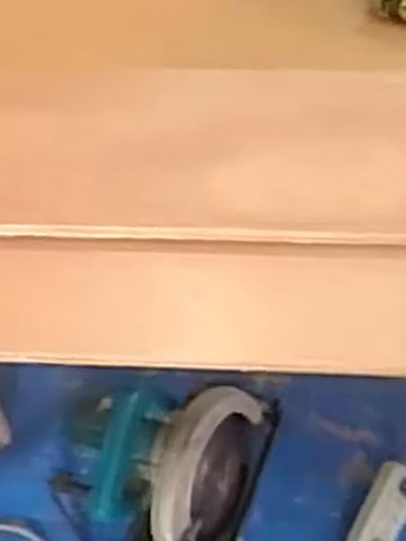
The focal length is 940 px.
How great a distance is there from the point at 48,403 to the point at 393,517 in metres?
0.46

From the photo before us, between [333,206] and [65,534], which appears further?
[65,534]

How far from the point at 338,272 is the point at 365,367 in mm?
66

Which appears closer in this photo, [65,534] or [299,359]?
[299,359]

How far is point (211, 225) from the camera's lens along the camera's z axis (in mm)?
659

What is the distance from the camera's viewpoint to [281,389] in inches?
49.16

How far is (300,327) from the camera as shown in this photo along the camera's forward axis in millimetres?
643

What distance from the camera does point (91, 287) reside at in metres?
0.65

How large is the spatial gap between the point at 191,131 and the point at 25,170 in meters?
0.13

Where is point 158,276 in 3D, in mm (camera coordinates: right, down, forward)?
(-31, 4, 659)

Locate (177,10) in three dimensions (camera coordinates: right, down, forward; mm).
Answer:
(-22, -231, 812)

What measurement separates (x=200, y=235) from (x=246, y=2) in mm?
254

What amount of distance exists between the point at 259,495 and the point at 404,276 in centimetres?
63.6

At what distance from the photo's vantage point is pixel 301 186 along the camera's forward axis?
0.67 metres

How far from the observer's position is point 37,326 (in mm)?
639

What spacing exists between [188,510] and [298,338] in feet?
1.64

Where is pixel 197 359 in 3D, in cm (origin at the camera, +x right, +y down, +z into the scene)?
(-0.4, 5.9, 64.0)

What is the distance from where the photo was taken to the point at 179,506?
1083 mm

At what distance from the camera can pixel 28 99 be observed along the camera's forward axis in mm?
716

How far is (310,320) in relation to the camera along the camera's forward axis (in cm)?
64.3
